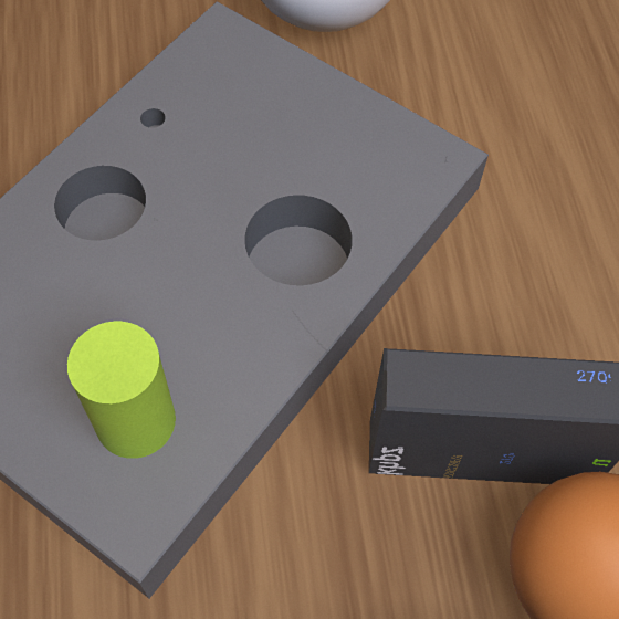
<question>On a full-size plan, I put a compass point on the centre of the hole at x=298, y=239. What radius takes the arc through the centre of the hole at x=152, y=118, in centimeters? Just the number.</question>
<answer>6</answer>
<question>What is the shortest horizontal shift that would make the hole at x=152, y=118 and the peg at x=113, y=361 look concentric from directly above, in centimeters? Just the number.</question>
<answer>10</answer>
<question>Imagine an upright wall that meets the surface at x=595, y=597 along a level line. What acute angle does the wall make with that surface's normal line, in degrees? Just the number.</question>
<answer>38</answer>
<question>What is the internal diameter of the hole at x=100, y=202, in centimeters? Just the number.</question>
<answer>3</answer>
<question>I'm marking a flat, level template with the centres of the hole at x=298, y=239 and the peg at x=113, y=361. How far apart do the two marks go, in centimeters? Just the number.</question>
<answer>7</answer>
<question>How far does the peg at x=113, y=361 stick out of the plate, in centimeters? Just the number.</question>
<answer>4</answer>
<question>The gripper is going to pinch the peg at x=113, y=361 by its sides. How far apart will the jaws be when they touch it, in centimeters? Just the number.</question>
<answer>2</answer>
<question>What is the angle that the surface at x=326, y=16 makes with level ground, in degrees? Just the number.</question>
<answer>78</answer>
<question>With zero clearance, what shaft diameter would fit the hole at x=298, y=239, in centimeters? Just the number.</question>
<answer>3</answer>
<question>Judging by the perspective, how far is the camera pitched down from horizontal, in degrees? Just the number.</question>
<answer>61</answer>
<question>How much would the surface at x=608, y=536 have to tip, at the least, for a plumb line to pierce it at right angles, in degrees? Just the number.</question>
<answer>9</answer>
